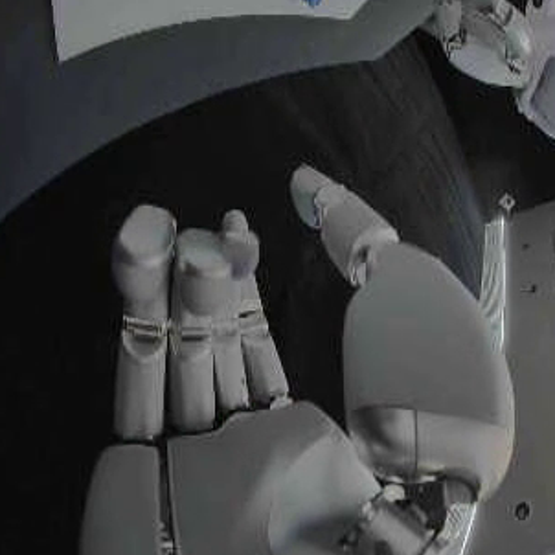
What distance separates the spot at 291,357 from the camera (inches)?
23.4 in.
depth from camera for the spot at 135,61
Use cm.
16.3 cm.
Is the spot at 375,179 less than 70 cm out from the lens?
No.
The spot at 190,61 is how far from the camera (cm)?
21.4 cm.
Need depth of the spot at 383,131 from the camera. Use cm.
115.1 cm.
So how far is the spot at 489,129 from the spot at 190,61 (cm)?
370.4 cm.
